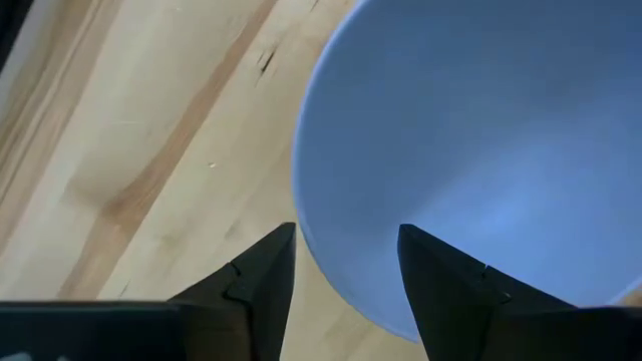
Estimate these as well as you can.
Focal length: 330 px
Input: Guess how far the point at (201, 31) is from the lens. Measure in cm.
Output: 16.3 cm.
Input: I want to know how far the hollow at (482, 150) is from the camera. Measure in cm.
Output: 15.0 cm.
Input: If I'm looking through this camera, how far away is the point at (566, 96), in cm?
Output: 13.9 cm.
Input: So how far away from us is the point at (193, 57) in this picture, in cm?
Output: 16.6 cm.
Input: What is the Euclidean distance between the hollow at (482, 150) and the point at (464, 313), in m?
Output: 0.105 m.
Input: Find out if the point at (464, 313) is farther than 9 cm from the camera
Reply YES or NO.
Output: NO.
